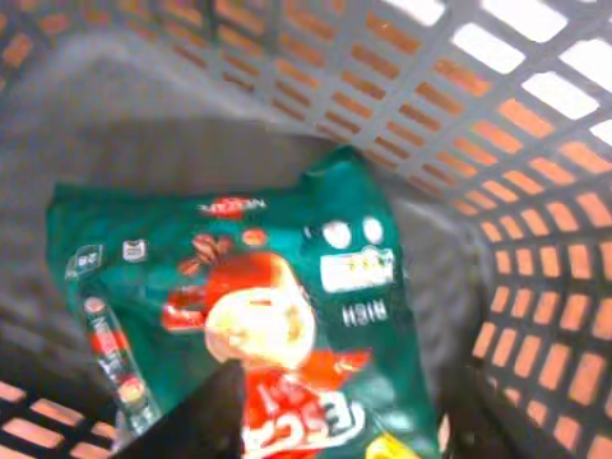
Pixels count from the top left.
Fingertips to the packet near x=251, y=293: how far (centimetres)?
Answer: 11 cm
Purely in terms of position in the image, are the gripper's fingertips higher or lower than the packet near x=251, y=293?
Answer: lower
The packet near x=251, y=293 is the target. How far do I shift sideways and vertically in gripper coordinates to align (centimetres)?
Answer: 5 cm to the left; 4 cm down
